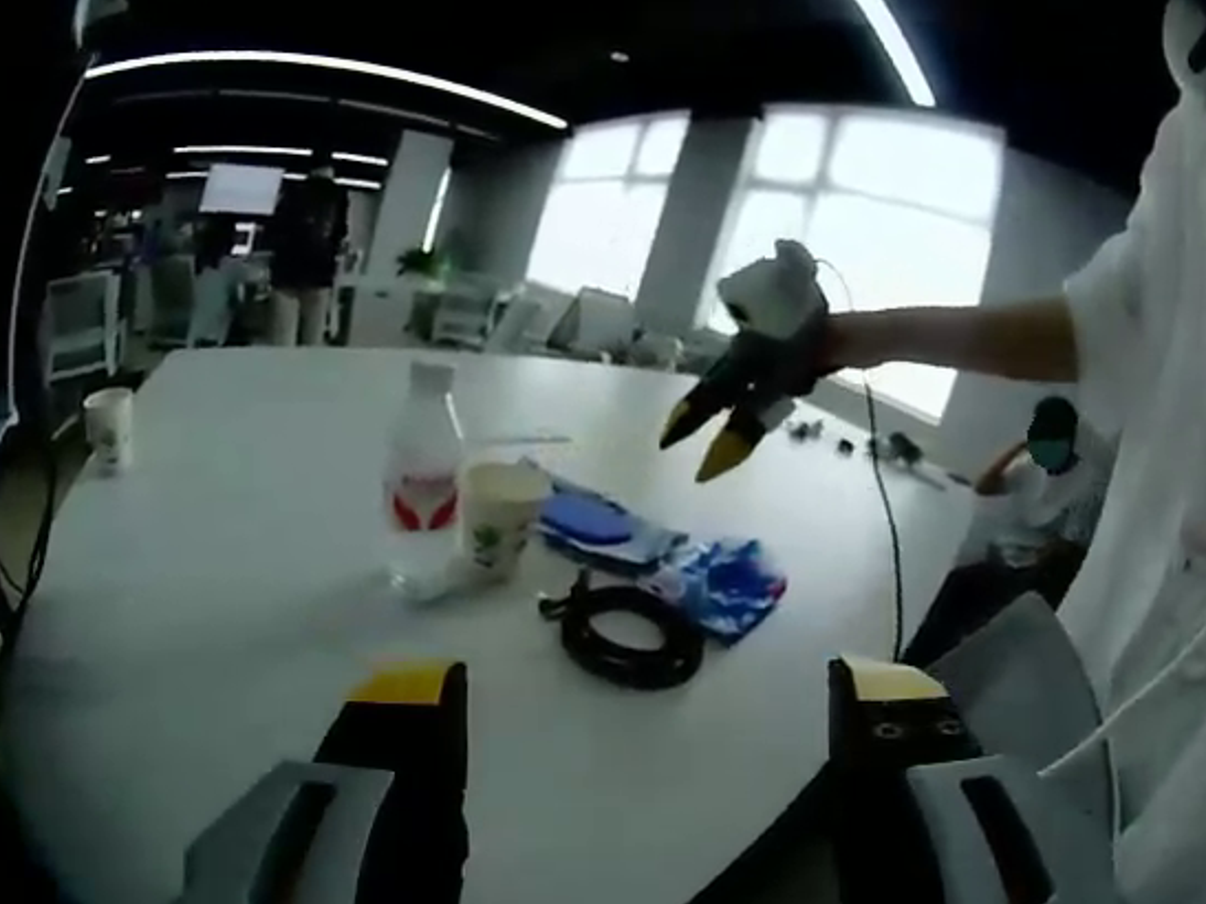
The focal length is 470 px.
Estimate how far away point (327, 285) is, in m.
2.133
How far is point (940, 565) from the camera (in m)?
0.660
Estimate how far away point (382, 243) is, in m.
4.563
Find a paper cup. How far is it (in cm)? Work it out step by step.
Position in the image: (503, 497)
Edges: (505, 464), (505, 576)
Span in pixels = 576 − 464 = 112 px
True span ≈ 9.4 cm
Depth = focal length × true span ÷ span in pixels = 470 × 9.4 ÷ 112 = 39.4 cm
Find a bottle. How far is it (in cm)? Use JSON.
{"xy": [420, 497], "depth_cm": 28.4}
